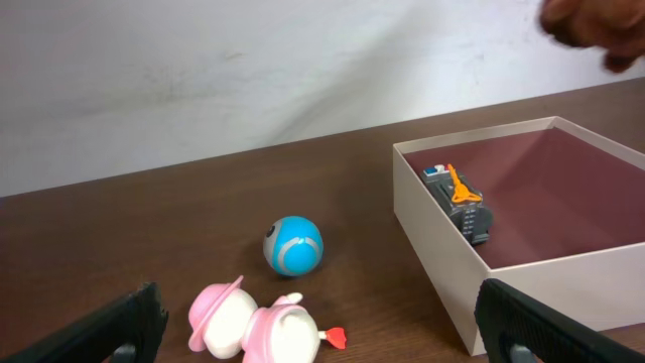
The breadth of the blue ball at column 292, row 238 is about 0.055 m.
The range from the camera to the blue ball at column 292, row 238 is 0.304 m.
